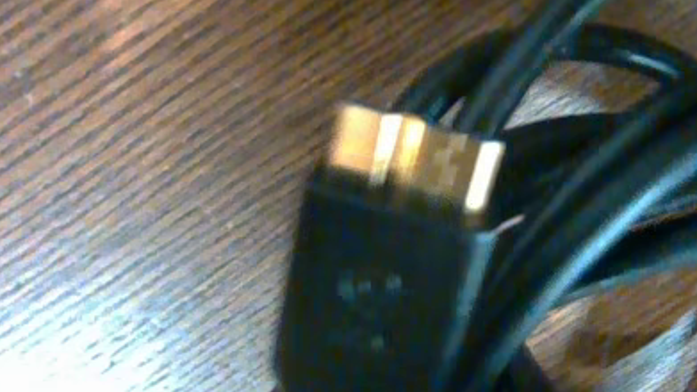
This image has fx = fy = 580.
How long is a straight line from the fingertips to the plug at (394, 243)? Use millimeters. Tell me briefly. 43 mm from the fingertips.
